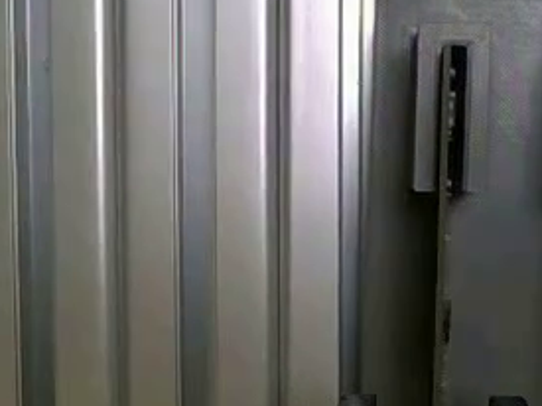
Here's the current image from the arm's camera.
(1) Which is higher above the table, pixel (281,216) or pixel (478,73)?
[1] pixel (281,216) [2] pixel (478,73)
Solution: 2
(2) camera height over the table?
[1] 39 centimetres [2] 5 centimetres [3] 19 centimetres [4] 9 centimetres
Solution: 3
